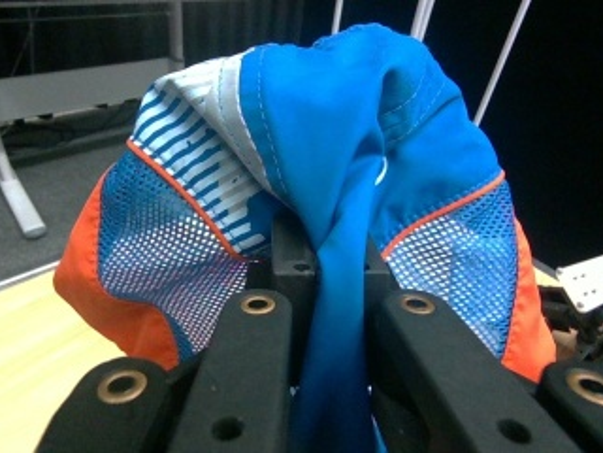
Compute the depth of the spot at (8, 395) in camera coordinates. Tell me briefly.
Seen from the camera, the spot at (8, 395) lies at a depth of 354 mm.
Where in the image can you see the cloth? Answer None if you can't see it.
(347, 312)
